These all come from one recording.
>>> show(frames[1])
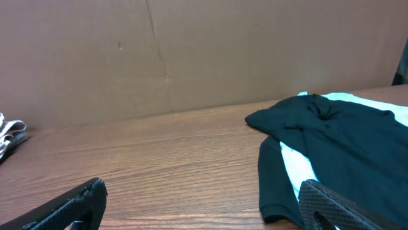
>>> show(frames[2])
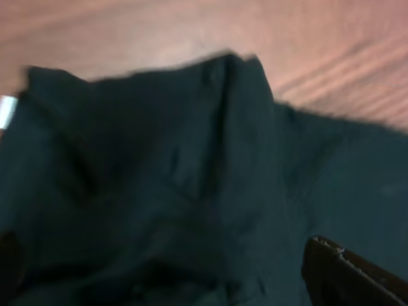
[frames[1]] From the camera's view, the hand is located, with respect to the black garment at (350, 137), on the left.
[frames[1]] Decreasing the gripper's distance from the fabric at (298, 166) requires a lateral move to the right.
